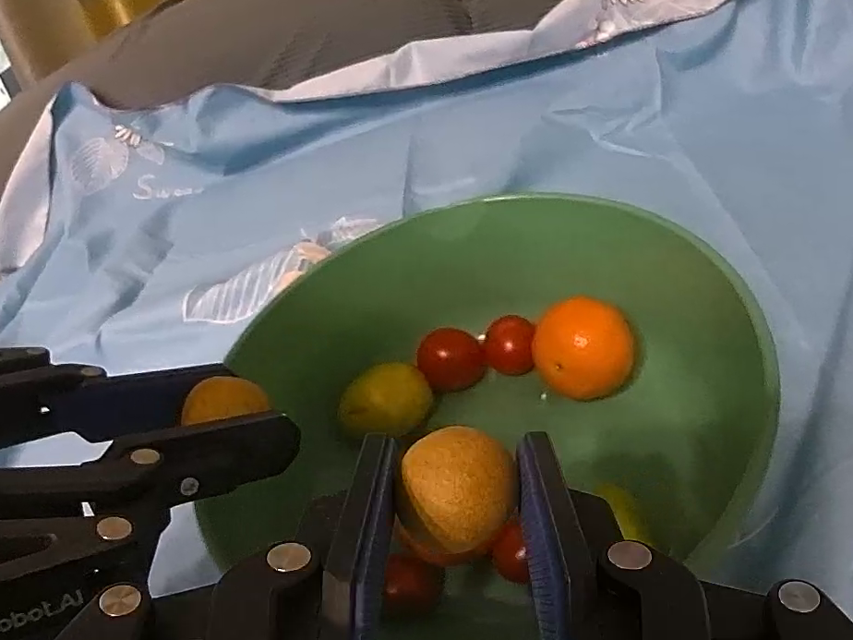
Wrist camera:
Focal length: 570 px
Query: Does moving the tomato at (451, 359) a short way to the right in the image take it farther from the fruit at (585, 338)?
a) no b) yes
Result: a) no
Query: Suppose someone rolled the tomato at (451, 359) directly at the fruit at (585, 338). Would it head toward the left or right of the photo?
a) left b) right
Result: b) right
